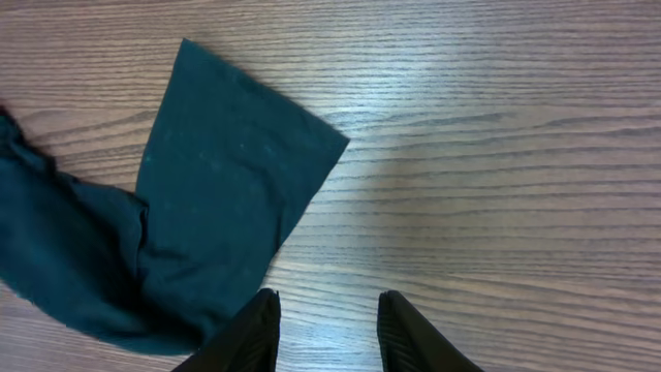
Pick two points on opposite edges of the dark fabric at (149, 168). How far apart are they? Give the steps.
Actual span: about 24.4 cm
Edge pixels: (57, 318), (217, 59)
Apparent span = sqrt((217 - 57)^2 + (318 - 59)^2) = 304 px
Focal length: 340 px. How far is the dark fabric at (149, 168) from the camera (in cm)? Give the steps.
Distance = focal length * actual span / apparent span = 340 * 24.4 / 304 = 27.3 cm
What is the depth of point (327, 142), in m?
0.251
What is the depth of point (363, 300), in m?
0.266
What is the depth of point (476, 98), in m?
0.229
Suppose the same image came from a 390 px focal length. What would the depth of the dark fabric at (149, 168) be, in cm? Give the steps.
Distance = focal length * actual span / apparent span = 390 * 24.4 / 304 = 31.3 cm
